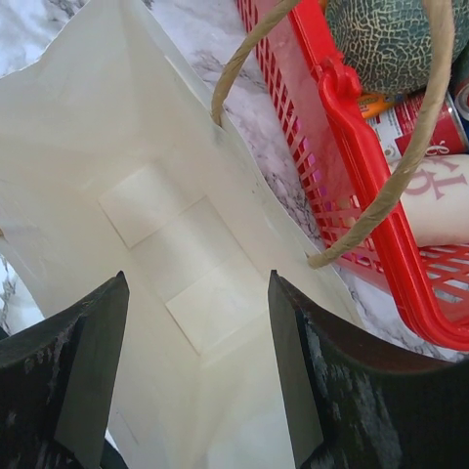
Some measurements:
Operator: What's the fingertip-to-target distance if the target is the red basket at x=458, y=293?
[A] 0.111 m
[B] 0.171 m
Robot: [B]
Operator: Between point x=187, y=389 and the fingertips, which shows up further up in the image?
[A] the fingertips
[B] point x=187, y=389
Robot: [A]
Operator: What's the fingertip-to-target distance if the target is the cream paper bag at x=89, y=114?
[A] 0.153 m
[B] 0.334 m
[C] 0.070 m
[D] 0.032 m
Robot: [A]
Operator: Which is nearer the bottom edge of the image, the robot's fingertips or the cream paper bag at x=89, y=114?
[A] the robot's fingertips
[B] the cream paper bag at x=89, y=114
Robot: [A]
